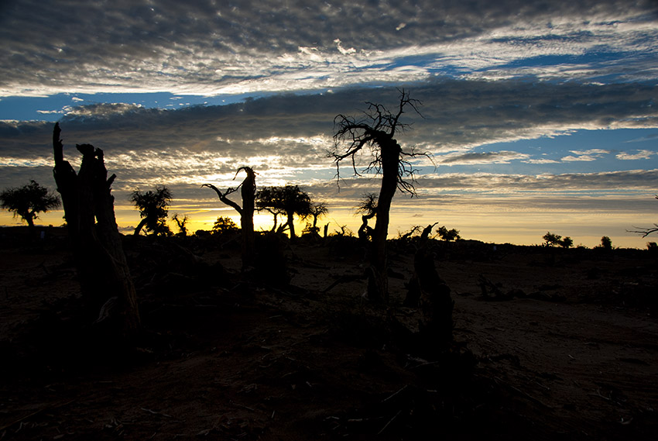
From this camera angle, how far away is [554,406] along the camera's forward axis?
18.4 ft

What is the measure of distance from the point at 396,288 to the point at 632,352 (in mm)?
8694

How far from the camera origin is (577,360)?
8648 millimetres

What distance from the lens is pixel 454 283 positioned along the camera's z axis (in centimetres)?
2075

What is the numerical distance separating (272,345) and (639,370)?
7574 millimetres

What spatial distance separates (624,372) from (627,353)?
195 centimetres

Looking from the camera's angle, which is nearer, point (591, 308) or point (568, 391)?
point (568, 391)

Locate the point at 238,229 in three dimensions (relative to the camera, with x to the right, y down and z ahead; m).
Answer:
(-8.07, 0.83, 35.03)

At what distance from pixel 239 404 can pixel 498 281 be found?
67.1ft

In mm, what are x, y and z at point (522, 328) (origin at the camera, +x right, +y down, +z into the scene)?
(5614, 3128, 11383)

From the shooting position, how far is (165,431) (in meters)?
4.02

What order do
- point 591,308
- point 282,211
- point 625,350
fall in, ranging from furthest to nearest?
point 282,211
point 591,308
point 625,350

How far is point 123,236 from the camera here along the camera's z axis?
1073 inches

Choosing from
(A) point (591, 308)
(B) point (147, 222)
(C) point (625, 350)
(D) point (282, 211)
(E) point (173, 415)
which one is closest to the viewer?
(E) point (173, 415)

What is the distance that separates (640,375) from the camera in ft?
25.3

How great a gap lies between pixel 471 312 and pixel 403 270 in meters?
10.7

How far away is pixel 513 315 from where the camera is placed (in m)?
13.1

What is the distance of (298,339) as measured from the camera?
6.56 metres

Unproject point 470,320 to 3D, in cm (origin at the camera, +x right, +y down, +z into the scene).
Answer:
(412, 291, 1141)

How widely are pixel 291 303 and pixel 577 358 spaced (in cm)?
671

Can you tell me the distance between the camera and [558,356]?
8.87m

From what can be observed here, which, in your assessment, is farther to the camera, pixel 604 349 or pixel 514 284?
pixel 514 284
